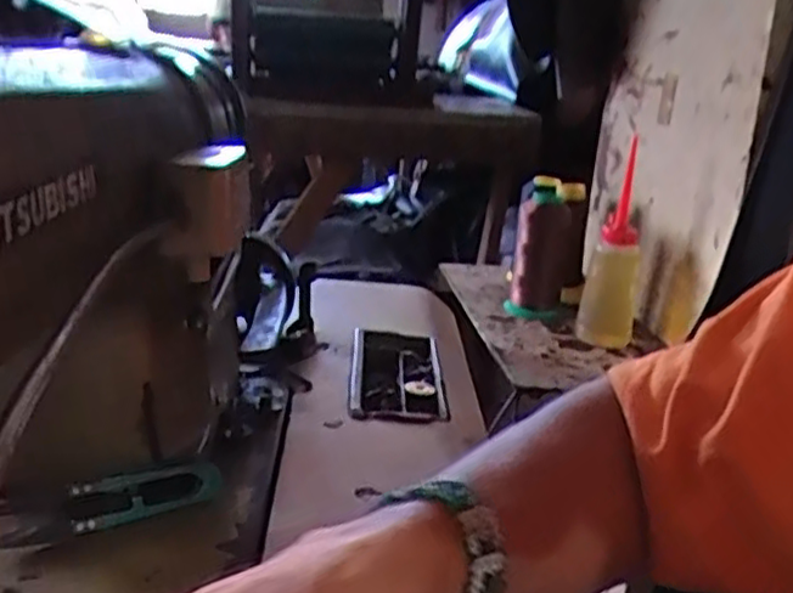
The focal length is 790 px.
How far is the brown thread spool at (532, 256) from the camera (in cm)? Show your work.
Edge pixels: (553, 178), (528, 319)
Physical size ≈ 14.9 cm
Size in pixels = √((553 - 528)² + (319 - 178)²) = 143 px
Distance from the camera = focal length · physical size / size in pixels = 790 · 14.9 / 143 = 82.3 cm
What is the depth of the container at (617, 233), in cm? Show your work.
Edge pixels: (635, 133), (608, 348)
Physical size ≈ 20.5 cm
Size in pixels = √((635 - 608)² + (348 - 133)²) = 217 px
Distance from the camera = focal length · physical size / size in pixels = 790 · 20.5 / 217 = 74.6 cm
